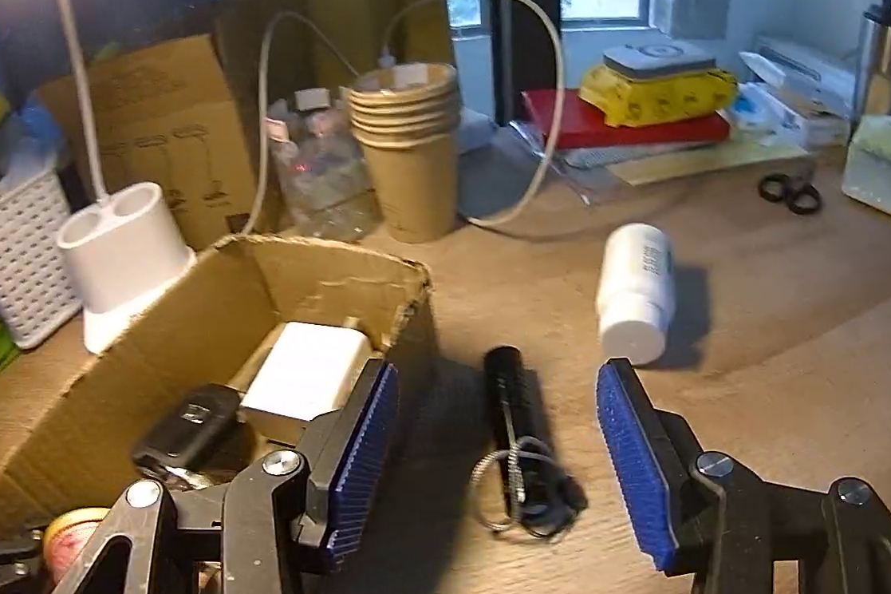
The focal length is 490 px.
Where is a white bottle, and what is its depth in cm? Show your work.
Location: (634, 291)
Edge pixels: (597, 294), (674, 294)
Span in the image = 674 - 597 = 77 px
True span ≈ 4.0 cm
Depth = focal length × true span / span in the image = 490 × 4.0 / 77 = 25.5 cm
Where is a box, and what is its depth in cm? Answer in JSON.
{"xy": [200, 335], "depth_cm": 22.5}
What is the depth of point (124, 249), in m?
0.265
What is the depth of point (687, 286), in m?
0.295
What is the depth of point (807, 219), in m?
0.342
